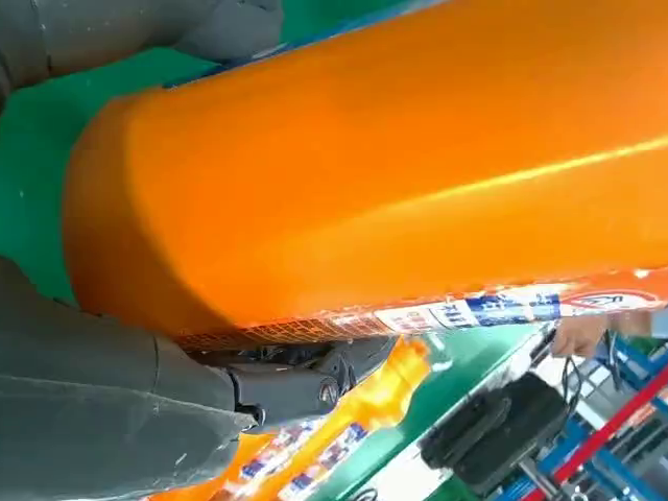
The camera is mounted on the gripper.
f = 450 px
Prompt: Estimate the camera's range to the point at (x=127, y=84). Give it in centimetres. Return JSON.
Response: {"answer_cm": 18.9}

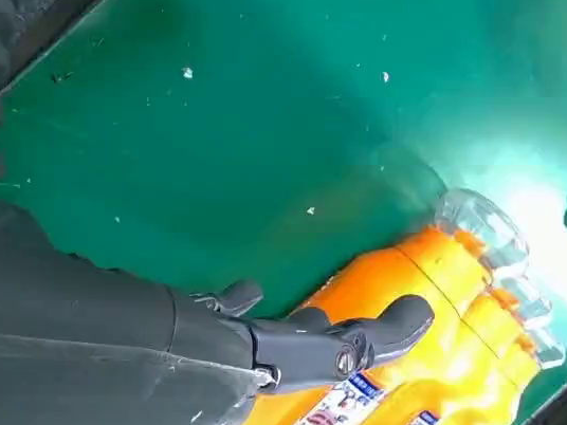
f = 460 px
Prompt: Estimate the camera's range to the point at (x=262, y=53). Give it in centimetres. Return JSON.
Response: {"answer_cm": 17.8}

